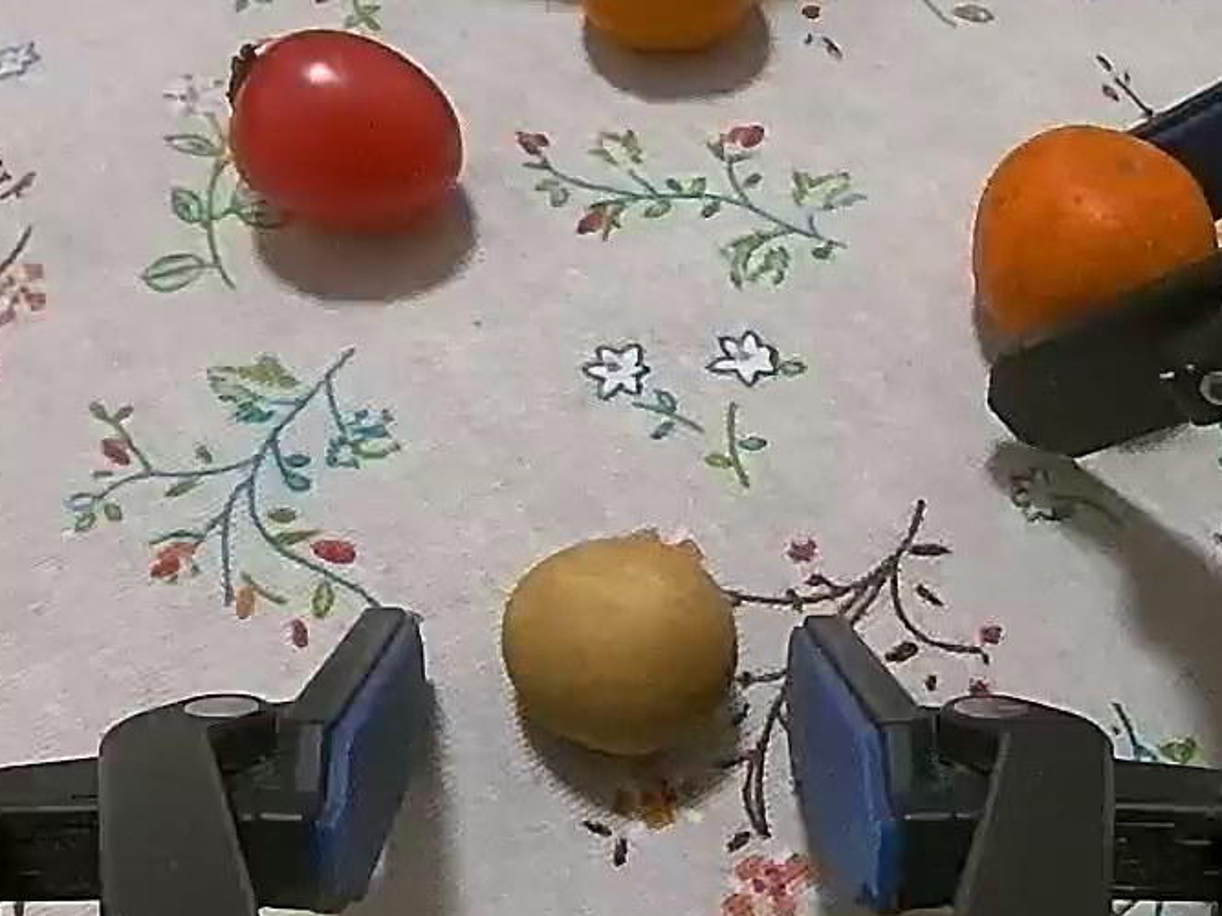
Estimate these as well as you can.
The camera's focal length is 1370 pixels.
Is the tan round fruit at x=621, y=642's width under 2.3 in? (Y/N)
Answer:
Y
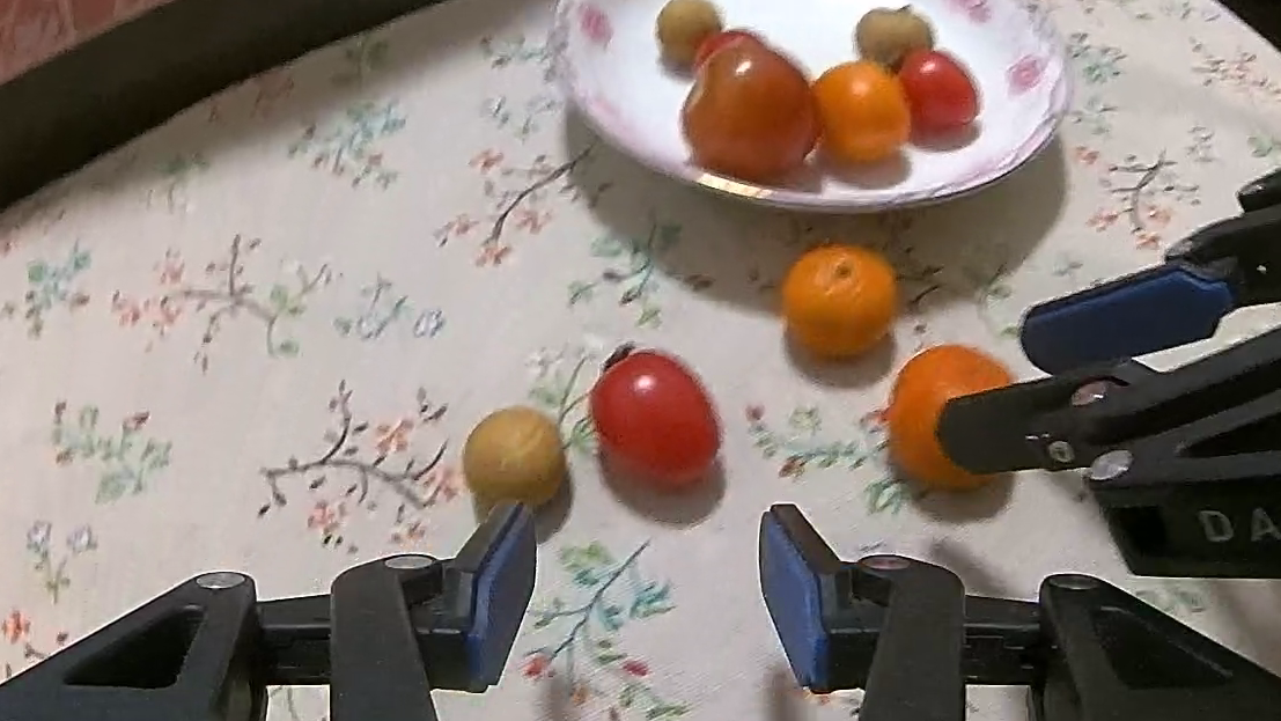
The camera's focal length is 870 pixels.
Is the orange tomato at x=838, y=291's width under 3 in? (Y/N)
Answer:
Y
